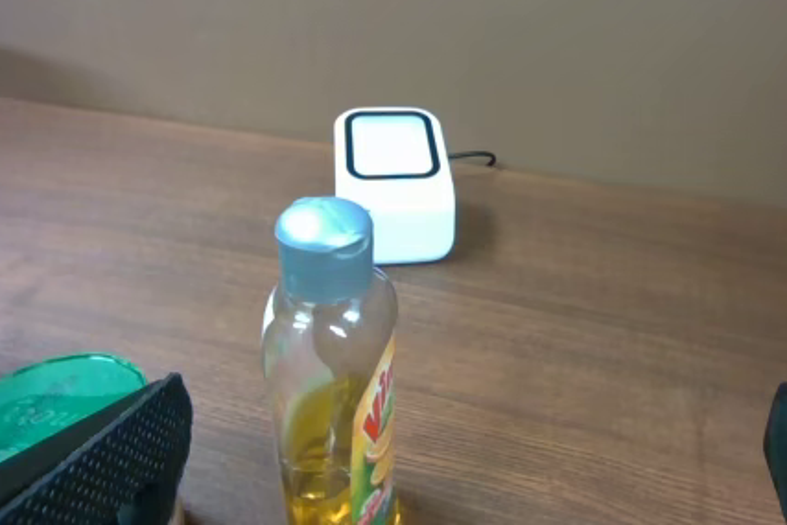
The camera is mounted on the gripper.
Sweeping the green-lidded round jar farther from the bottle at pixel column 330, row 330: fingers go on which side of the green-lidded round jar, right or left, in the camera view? right
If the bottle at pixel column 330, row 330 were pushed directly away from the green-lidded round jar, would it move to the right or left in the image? right
